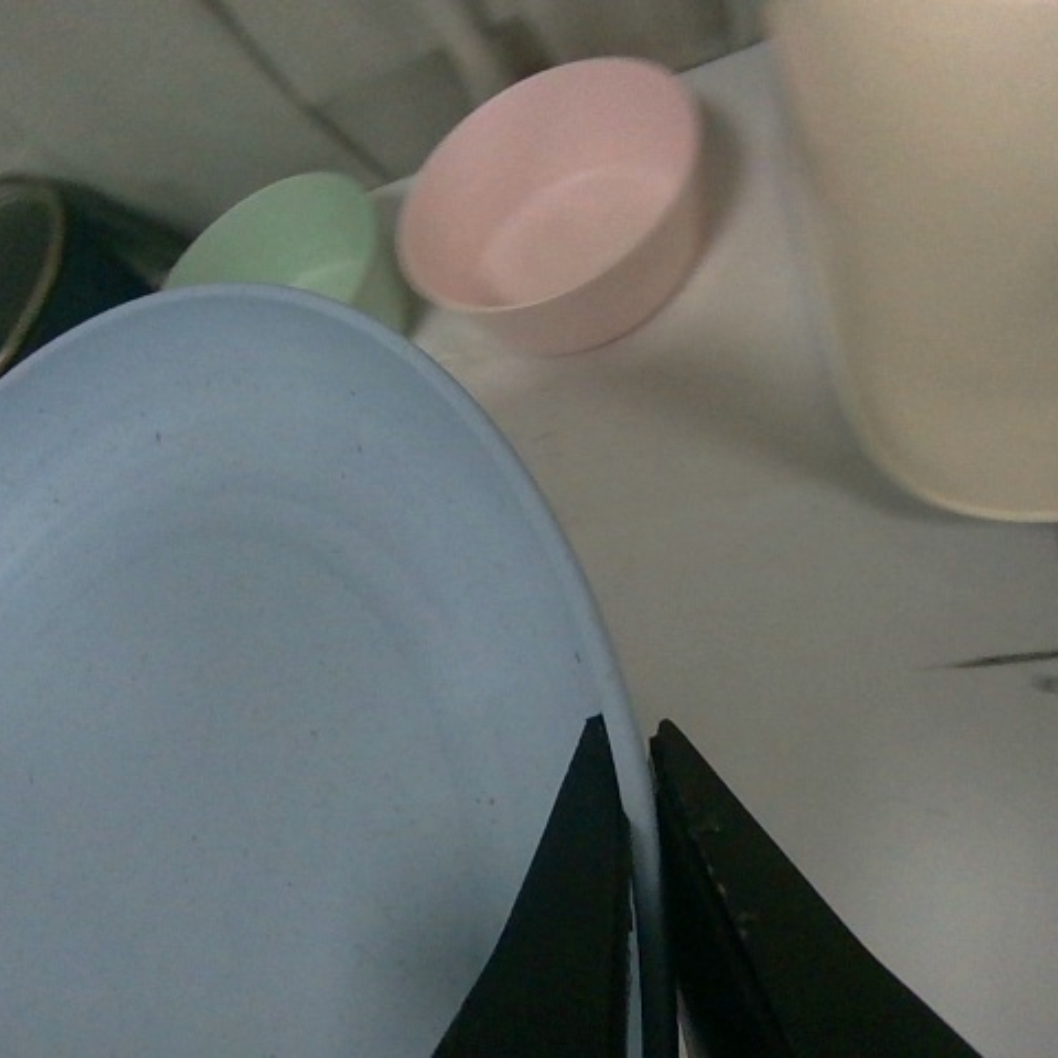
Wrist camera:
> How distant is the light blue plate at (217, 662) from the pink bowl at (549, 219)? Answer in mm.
276
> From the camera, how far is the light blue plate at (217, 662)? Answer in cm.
15.3
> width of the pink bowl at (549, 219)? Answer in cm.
11.3
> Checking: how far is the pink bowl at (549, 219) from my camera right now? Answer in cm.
37.1
